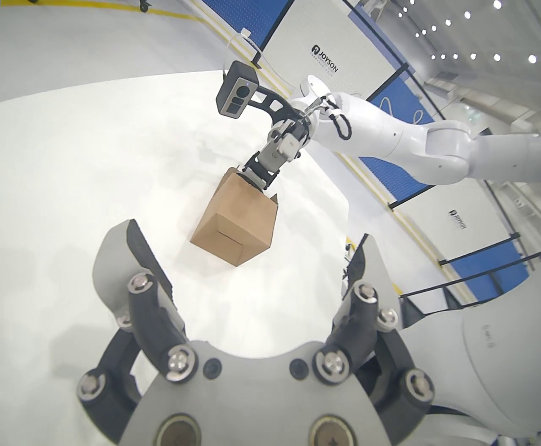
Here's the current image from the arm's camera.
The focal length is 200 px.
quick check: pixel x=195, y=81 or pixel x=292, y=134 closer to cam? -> Pixel x=292, y=134, by the look of it.
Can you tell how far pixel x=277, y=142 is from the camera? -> Its depth is about 27.8 centimetres.
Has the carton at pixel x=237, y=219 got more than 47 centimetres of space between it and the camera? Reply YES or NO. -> NO
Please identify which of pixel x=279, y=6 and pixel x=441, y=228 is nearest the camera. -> Pixel x=279, y=6 is the nearer one.
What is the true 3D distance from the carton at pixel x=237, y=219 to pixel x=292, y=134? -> ~13.9 centimetres
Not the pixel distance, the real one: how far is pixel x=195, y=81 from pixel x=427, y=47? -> Close to 509.8 centimetres.
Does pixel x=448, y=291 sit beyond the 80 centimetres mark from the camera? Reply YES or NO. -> YES
